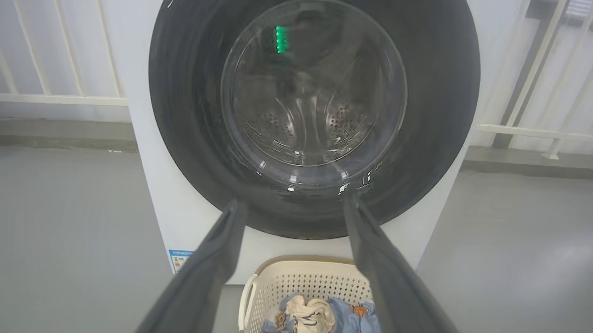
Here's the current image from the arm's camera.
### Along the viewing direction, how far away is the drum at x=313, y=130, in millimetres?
472 mm.

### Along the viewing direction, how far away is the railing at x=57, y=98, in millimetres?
1292 mm.

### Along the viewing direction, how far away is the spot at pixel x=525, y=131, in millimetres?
1427 mm.

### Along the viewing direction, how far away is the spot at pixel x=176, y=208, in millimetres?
493 mm.

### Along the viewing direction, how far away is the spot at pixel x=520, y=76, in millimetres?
1304 mm.

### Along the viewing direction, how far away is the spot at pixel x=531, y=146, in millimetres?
1532 mm.

